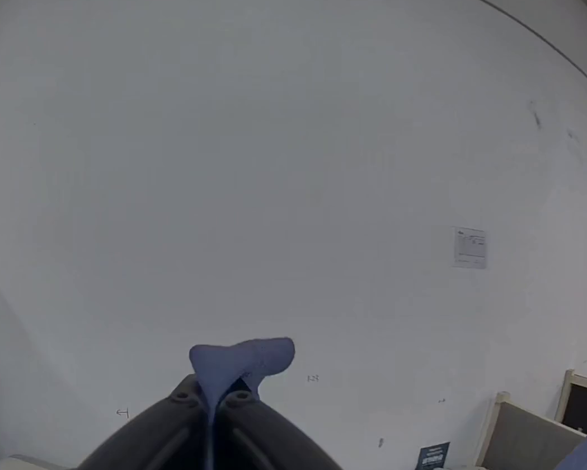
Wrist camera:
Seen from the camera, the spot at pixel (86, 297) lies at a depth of 0.872 metres.
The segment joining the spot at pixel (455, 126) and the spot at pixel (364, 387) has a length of 1.153 metres.
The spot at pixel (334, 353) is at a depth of 1.056 metres.
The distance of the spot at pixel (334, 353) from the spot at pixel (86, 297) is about 0.869 metres.
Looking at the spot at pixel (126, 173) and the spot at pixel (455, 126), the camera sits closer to the spot at pixel (126, 173).
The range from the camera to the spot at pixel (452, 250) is 1.222 metres.
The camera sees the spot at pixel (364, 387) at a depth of 1.072 metres.
